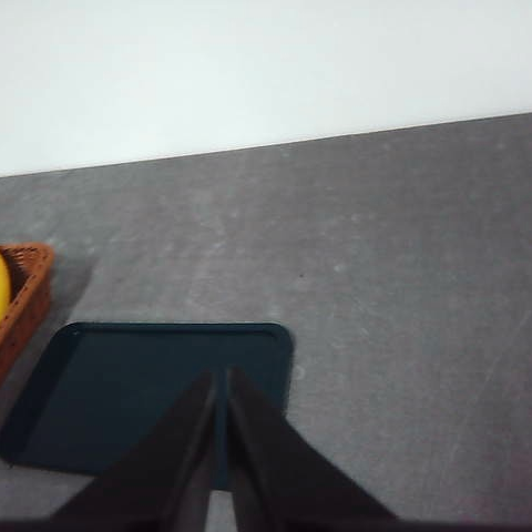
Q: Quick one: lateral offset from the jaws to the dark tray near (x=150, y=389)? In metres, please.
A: Close to 0.065 metres left.
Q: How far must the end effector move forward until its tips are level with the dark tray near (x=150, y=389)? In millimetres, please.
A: Still 296 millimetres.
